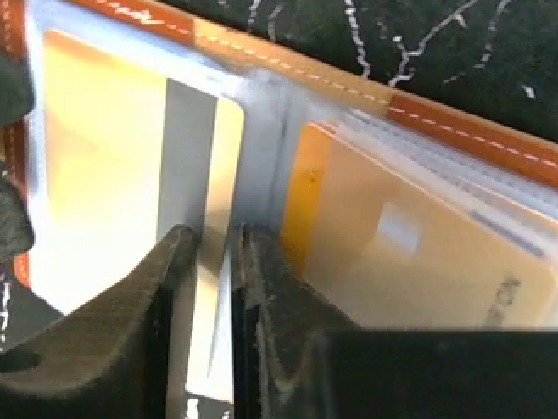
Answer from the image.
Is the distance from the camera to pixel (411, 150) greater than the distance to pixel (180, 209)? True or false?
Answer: false
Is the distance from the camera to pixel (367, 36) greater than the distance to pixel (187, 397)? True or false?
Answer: false
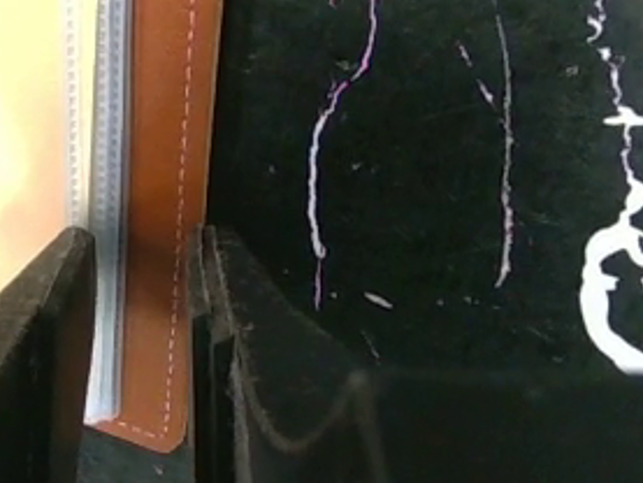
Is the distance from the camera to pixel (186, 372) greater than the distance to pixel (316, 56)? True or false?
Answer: true
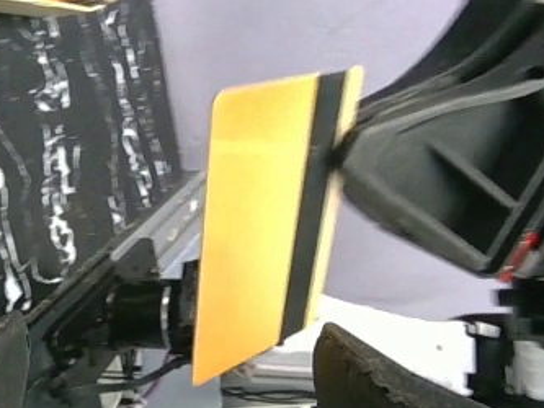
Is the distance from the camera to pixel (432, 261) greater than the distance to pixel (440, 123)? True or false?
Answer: true
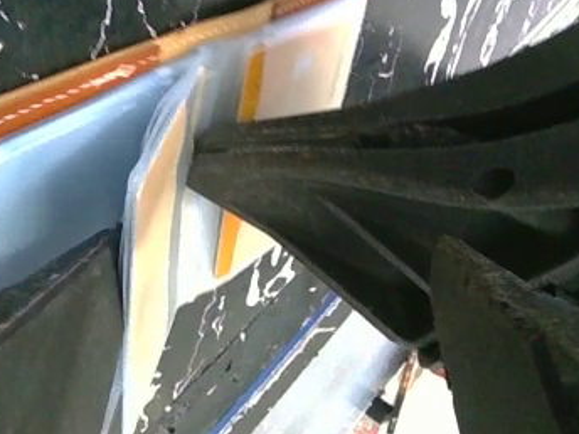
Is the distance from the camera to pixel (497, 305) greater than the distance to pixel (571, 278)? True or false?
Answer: false
